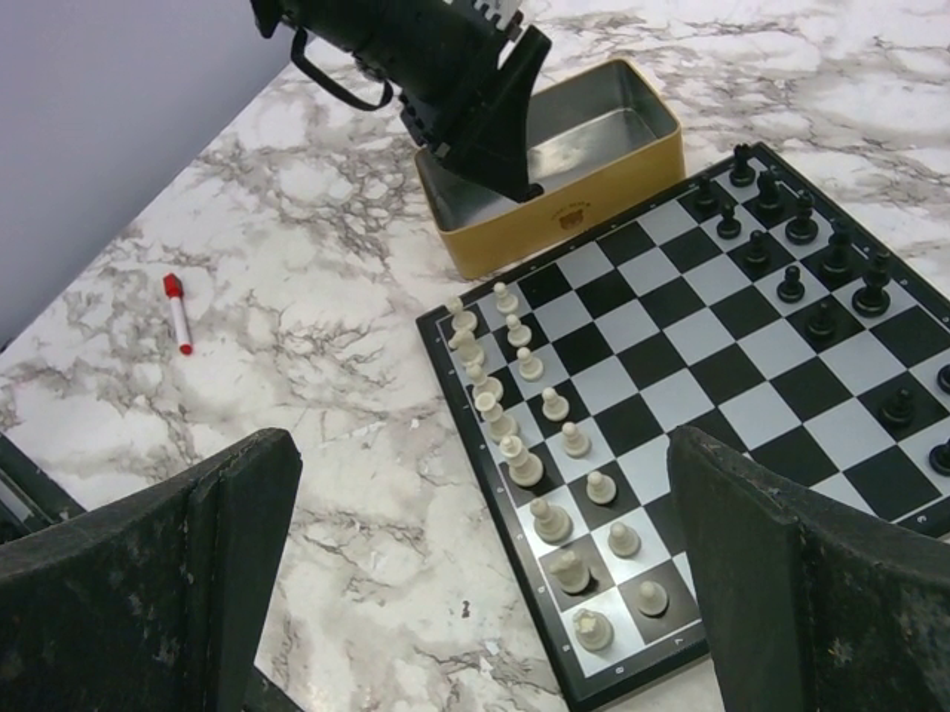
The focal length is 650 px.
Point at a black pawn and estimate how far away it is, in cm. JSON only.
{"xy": [946, 459], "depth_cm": 30.4}
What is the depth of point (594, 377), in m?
0.399
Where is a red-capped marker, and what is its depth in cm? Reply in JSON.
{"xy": [172, 285], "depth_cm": 60.0}
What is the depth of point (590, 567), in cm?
33.8
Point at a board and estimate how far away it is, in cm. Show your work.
Pixel: (671, 344)
Edges: (492, 516), (940, 294)
Size in the image = √((940 - 492)² + (516 - 294)²) = 500 px
Real size ≈ 28.3 cm
Depth = focal length × real size / size in the image = 650 × 28.3 / 500 = 36.8 cm
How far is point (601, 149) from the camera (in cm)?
53.4
